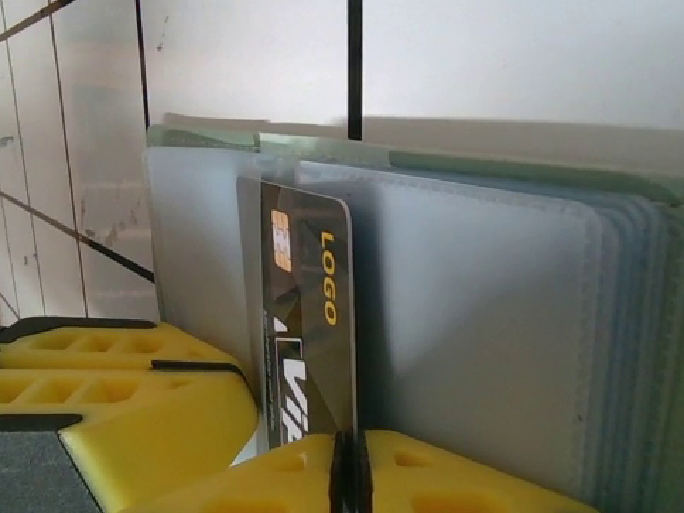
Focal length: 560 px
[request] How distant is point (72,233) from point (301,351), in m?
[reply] 0.205 m.
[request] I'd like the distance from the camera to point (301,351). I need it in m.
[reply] 0.105 m.
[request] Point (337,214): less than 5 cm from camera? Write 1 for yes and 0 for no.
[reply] 0
